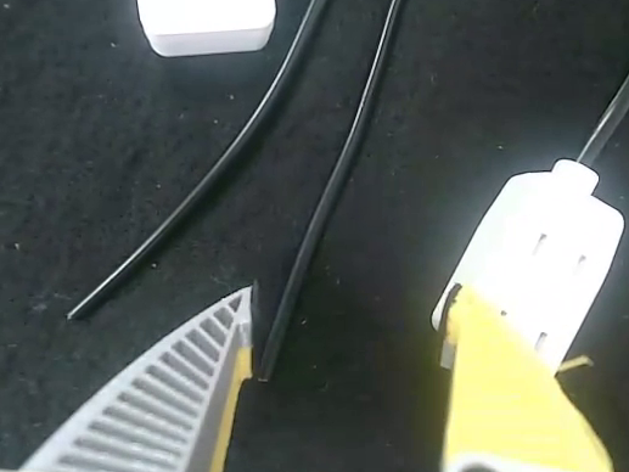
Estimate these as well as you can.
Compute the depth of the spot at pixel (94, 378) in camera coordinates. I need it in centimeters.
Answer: About 14 centimeters
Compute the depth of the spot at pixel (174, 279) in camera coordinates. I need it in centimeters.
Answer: About 14 centimeters
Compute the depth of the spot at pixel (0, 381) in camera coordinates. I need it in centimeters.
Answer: About 14 centimeters
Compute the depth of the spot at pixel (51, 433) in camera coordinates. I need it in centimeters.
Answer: About 14 centimeters
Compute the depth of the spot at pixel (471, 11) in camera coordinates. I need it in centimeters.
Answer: About 16 centimeters
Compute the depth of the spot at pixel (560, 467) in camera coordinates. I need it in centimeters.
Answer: About 8 centimeters
